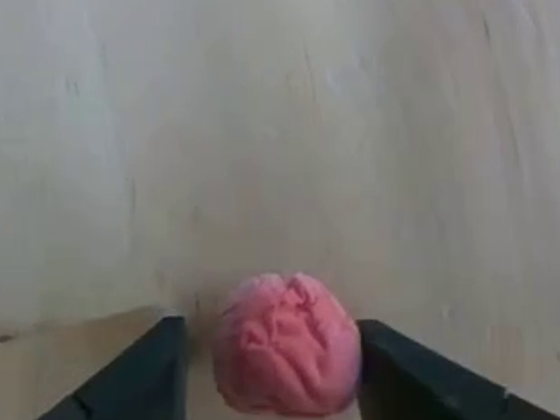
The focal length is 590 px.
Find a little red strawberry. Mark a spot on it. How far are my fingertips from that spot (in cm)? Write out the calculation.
Where the fingertips would meet: at (287, 346), depth: about 10.9 cm
Little red strawberry: at (284, 343), depth: about 8.6 cm
Ahead = object depth - fingertip depth = 8.6 - 10.9 = -2.3 cm
Right of the fingertips: about -0.3 cm
Down from the fingertips: about -0.4 cm
Straight-line distance = sqrt(ahead^2 + right^2 + down^2) = sqrt((-2.3)^2 + (-0.3)^2 + (-0.4)^2) = 2.4 cm
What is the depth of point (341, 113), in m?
0.111
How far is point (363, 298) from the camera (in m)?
0.110
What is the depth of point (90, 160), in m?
0.109
